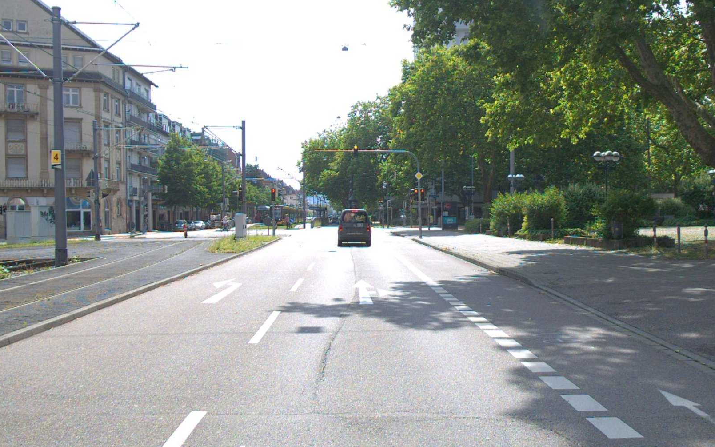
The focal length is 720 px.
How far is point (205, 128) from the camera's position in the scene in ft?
158

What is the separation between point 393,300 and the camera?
42.7 feet

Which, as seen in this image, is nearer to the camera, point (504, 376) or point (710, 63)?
point (504, 376)

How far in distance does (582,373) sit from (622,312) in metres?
4.68

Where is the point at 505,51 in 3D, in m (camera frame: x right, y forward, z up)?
(4.93, 23.72, 5.46)

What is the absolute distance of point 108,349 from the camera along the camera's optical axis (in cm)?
823

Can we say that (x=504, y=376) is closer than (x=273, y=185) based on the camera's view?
Yes

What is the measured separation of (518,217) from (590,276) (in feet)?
84.6

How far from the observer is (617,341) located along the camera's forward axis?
8.55 m

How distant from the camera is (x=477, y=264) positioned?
2333cm

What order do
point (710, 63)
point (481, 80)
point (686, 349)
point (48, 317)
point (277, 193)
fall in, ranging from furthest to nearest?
point (481, 80) → point (277, 193) → point (710, 63) → point (48, 317) → point (686, 349)

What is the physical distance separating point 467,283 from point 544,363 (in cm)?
950

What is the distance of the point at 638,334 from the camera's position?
30.1ft

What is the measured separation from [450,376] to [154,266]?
15.6 meters

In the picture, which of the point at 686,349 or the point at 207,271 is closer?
the point at 686,349

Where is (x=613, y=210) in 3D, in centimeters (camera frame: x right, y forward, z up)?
(945, 2612, 46)

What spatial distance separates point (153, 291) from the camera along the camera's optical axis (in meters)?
14.5

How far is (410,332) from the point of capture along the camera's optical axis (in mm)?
9320

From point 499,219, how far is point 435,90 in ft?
67.0

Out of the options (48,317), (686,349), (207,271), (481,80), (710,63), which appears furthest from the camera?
(481,80)

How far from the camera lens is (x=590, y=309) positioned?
1187 cm

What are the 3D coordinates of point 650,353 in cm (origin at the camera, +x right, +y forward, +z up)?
(326, 788, -138)

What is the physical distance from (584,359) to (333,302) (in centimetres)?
593
